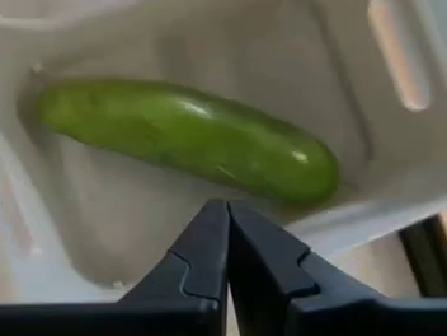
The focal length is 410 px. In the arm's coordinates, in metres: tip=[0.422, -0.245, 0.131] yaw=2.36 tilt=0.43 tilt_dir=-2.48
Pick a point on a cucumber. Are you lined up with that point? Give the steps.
Cucumber: at (188, 139)
Where the gripper would land: (198, 194)
Offset right in the image ~ -0.008 m
Offset up in the image ~ 0.028 m
Image right, in the arm's axes = (cos(yaw), sin(yaw)) = (cos(2.36), sin(2.36)) = (-0.710, 0.704)
Image up, in the arm's axes = (-sin(yaw), cos(yaw)) = (-0.704, -0.710)
Move = offset right * image right + offset up * image up = -0.008 * (-0.710, 0.704) + 0.028 * (-0.704, -0.710) = (-0.014, -0.026) m
New position = tip + move = (0.422, -0.245) + (-0.014, -0.026) = (0.408, -0.271) m
Length of the move = sqrt((-0.014)**2 + (-0.026)**2) = 0.030 m
Lined up (within 0.02 m)? 0.030 >= 0.02, so no
